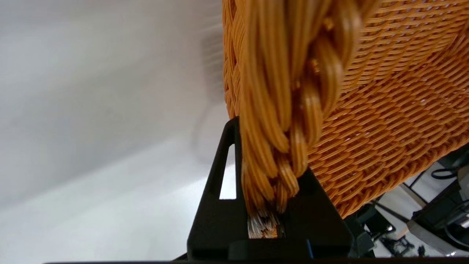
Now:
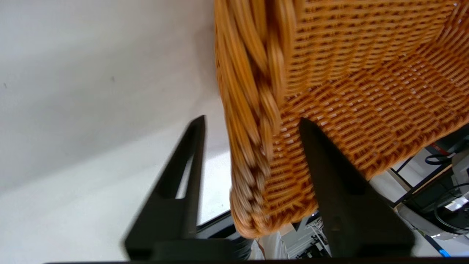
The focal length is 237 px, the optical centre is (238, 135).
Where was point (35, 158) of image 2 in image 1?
[37, 185]
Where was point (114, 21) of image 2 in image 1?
[106, 63]
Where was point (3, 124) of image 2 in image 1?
[9, 156]
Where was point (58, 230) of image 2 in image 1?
[58, 252]
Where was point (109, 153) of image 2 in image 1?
[105, 178]
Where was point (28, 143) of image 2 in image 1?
[31, 172]
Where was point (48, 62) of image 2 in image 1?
[49, 101]
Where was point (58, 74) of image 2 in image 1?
[58, 110]
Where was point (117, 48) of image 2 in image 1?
[109, 85]
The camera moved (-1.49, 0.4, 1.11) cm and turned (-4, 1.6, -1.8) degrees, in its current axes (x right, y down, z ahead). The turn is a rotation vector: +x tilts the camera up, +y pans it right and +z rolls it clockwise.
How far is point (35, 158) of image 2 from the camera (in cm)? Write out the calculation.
Match in image 1: (37, 185)
Lens distortion: small
Without the rotation = (37, 185) rotated by (4, -1.6, 1.8) degrees = (27, 162)
Disparity in x = 27 - 35 = -8 px, too small to triangulate
Estimated depth ~ 14.0 cm
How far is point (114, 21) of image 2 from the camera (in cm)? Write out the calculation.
Match in image 1: (106, 63)
Lens distortion: small
Without the rotation = (106, 63) rotated by (4, -1.6, 1.8) degrees = (96, 39)
Disparity in x = 96 - 114 = -18 px
Pixels from centre = 96 - 238 = -142 px
Depth = (focal length * move right - pixels from centre * move ahead) / disparity = (237 * (-1.49) - (-142) * 1.11) / (-18) = (-353.13 - (-157.62)) / (-18) = -195.51 / (-18) = 10.9 cm
